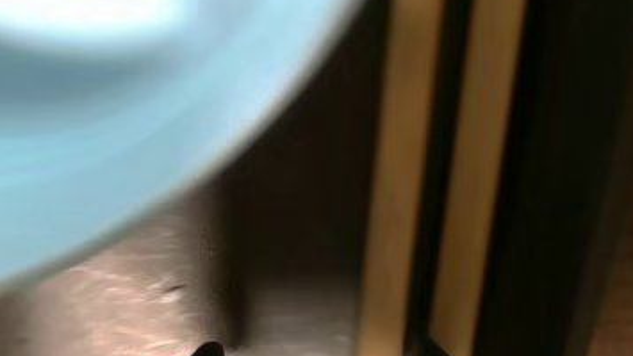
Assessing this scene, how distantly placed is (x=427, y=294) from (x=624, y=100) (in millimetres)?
47

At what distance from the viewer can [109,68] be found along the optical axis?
0.297 feet

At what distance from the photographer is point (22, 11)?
91mm

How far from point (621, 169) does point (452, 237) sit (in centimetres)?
3.2

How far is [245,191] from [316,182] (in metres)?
0.01

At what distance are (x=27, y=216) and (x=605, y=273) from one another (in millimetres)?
95

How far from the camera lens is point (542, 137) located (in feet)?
0.33

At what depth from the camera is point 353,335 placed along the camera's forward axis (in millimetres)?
105

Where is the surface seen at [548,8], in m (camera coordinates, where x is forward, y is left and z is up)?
(0.095, -0.038, 0.028)

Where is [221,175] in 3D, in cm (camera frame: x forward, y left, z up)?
(9.9, 1.6, 0.0)

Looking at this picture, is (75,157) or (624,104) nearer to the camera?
(75,157)

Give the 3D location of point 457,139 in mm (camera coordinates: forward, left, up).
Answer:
(96, -23, 6)

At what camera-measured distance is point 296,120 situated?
9.7 centimetres

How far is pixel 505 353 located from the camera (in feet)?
0.35

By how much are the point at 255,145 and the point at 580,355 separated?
72mm

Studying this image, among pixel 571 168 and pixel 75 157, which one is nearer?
pixel 75 157

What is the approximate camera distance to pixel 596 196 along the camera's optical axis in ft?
0.33

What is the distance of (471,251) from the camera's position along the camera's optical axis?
3.95 inches

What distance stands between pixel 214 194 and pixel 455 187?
1.61 inches

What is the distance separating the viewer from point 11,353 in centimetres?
10.5

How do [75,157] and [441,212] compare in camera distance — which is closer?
[75,157]
